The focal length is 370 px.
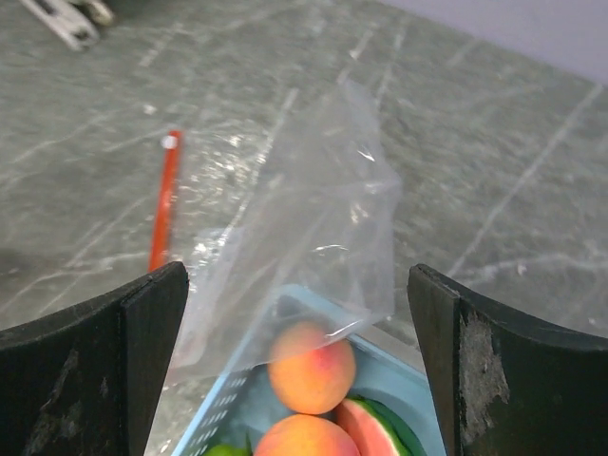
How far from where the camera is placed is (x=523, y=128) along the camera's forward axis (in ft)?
1.359

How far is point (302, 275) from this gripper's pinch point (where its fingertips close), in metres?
0.221

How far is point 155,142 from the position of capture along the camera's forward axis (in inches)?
16.45

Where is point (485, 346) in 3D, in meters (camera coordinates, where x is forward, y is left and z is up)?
(0.088, -0.042, -0.029)

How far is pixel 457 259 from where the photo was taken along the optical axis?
0.370m

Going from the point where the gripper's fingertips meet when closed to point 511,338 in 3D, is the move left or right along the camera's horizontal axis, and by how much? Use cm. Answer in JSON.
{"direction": "right", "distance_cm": 4.5}

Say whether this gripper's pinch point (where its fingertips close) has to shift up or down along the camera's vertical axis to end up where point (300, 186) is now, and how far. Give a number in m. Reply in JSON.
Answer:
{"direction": "up", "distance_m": 0.058}

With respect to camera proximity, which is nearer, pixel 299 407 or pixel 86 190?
pixel 299 407

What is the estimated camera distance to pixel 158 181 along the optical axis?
1.320 ft

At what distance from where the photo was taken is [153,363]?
4.49 inches

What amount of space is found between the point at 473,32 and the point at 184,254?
42.8 cm

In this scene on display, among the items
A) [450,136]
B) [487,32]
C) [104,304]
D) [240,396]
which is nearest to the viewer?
[104,304]

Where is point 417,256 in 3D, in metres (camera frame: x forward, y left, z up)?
(0.371, -0.106, -0.031)

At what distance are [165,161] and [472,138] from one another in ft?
1.114

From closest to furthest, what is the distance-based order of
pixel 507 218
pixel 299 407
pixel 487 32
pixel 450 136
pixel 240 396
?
pixel 299 407 < pixel 240 396 < pixel 507 218 < pixel 450 136 < pixel 487 32

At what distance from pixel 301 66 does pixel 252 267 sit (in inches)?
9.76

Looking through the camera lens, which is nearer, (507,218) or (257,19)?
(507,218)

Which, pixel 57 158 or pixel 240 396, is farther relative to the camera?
pixel 57 158

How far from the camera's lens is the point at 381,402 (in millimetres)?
326

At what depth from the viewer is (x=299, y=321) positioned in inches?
11.69

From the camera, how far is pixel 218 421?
30.6 centimetres

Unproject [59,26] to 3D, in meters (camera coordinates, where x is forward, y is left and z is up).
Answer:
(0.440, 0.300, 0.237)

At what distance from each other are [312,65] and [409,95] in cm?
12.2

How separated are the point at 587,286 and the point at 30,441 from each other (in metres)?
0.433

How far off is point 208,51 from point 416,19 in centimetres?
26.3

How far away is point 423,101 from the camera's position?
0.428 metres

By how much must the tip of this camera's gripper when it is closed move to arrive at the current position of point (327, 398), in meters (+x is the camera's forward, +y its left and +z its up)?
(0.129, -0.015, -0.113)
